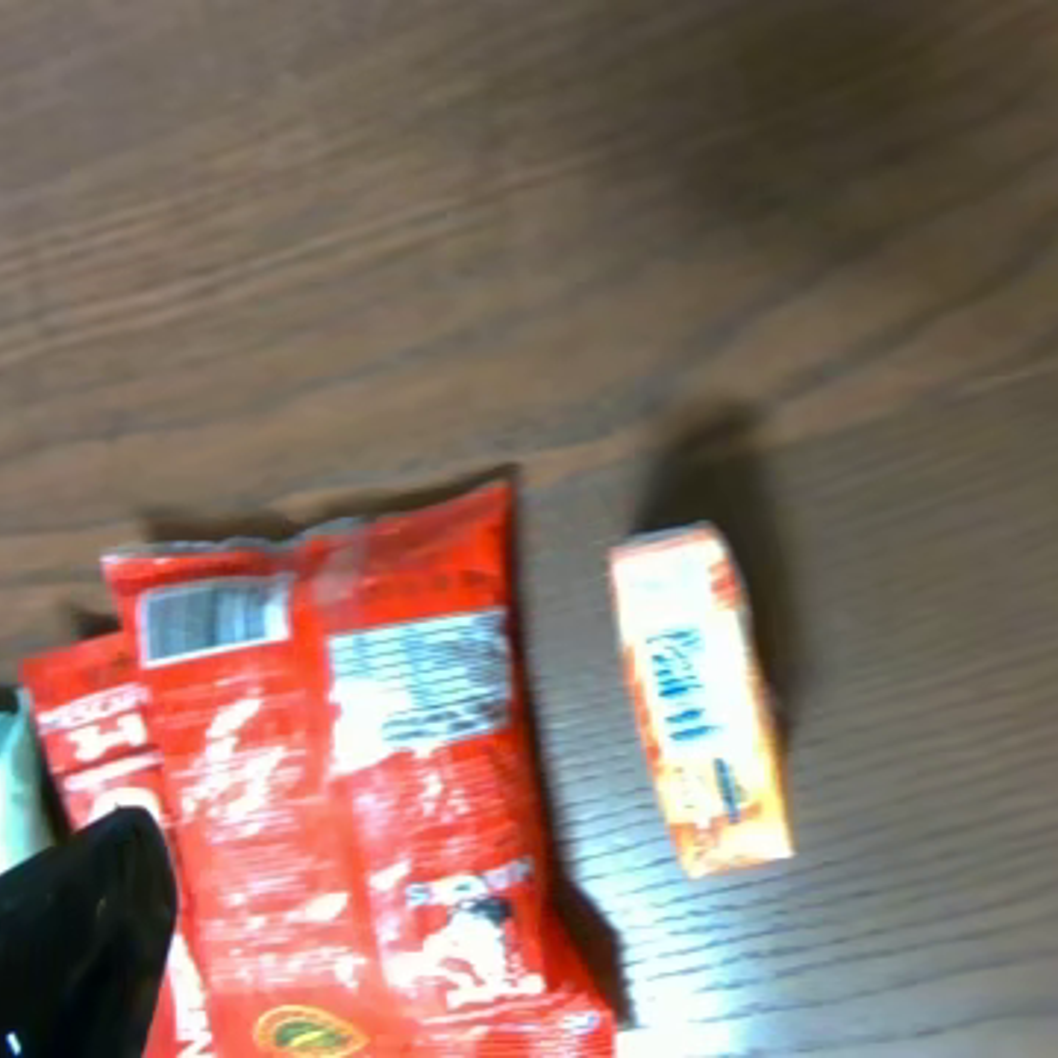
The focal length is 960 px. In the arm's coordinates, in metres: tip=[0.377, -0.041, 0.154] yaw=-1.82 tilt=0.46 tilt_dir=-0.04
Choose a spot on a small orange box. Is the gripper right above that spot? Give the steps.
Small orange box: at (689, 659)
Where the gripper would land: (681, 696)
Error right in the image ~ 0.001 m
Error up in the image ~ 0.008 m
Image right, in the arm's axes = (cos(yaw), sin(yaw)) = (cos(-1.82), sin(-1.82)) = (-0.247, -0.969)
Image up, in the arm's axes = (-sin(yaw), cos(yaw)) = (0.969, -0.247)
Move = error right * image right + error up * image up = 0.001 * (-0.247, -0.969) + 0.008 * (0.969, -0.247) = (0.008, -0.003) m
Target = tip + move = (0.377, -0.041) + (0.008, -0.003) = (0.385, -0.044) m
Distance to move = sqrt(0.008**2 + (-0.003)**2) = 0.009 m
Lined up (within 0.02 m)? 0.009 < 0.02, so yes
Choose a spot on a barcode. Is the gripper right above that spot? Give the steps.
Barcode: at (213, 615)
Where the gripper would land: (681, 696)
Error right in the image ~ -0.121 m
Error up in the image ~ 0.014 m
Image right, in the arm's axes = (cos(yaw), sin(yaw)) = (cos(-1.82), sin(-1.82)) = (-0.247, -0.969)
Image up, in the arm's axes = (-sin(yaw), cos(yaw)) = (0.969, -0.247)
Move = error right * image right + error up * image up = -0.121 * (-0.247, -0.969) + 0.014 * (0.969, -0.247) = (0.043, 0.114) m
Target = tip + move = (0.377, -0.041) + (0.043, 0.114) = (0.420, 0.073) m
Distance to move = sqrt(0.043**2 + 0.114**2) = 0.122 m
Lined up (within 0.02 m)? 0.122 >= 0.02, so no
